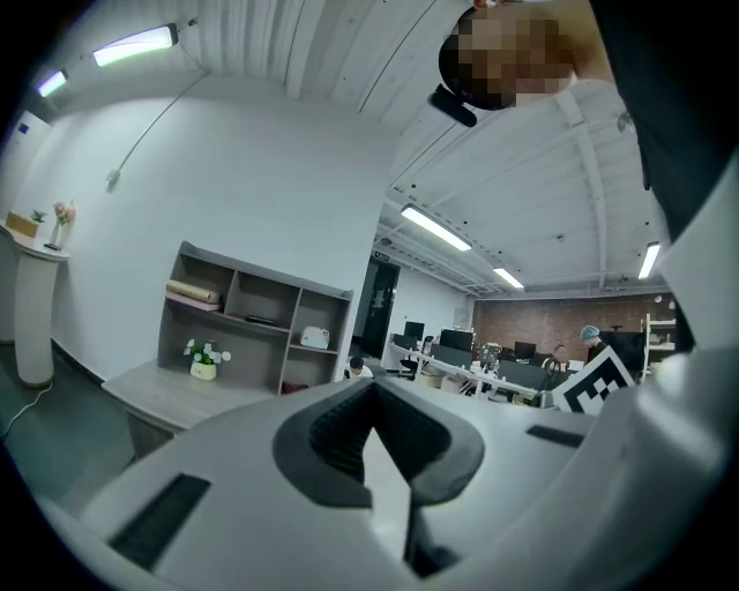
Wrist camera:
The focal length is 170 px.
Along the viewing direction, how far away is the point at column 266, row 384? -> Its depth is about 0.76 m.
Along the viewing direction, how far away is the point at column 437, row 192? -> Its depth is about 1.93 m.
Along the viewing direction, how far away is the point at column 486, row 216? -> Its depth is about 2.06 m.
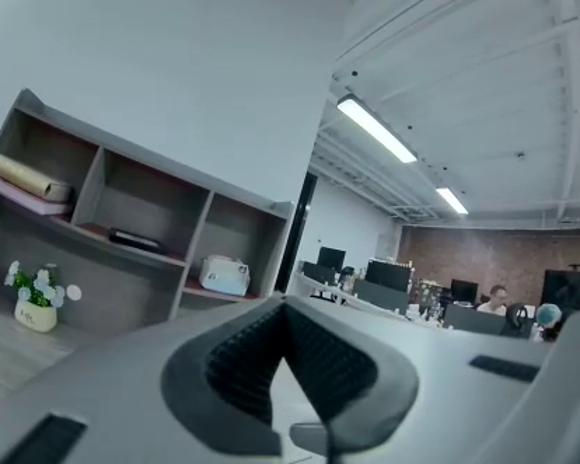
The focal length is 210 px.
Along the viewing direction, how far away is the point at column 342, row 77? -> Its depth is about 1.72 m.
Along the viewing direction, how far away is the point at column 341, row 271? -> Its depth is about 3.33 m.
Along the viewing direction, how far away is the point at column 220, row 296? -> Its depth is about 0.57 m.
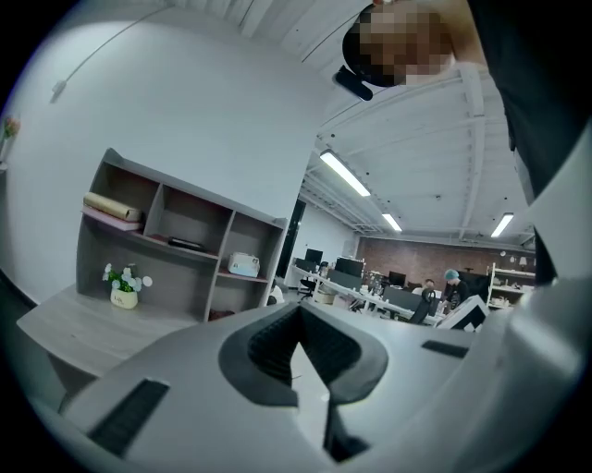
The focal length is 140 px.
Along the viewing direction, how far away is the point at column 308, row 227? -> Its depth is about 4.19 m.
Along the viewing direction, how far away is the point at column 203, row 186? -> Its depth is about 0.55 m.
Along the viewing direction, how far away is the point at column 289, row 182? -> Its depth is about 0.82 m.
